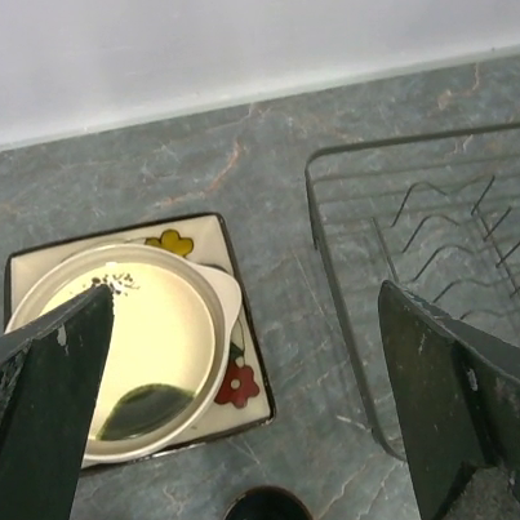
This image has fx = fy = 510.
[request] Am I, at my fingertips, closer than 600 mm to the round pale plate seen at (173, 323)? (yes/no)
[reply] yes
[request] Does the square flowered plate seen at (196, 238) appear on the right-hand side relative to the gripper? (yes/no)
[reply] no
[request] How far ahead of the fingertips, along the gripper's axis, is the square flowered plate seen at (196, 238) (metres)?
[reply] approx. 0.234 m
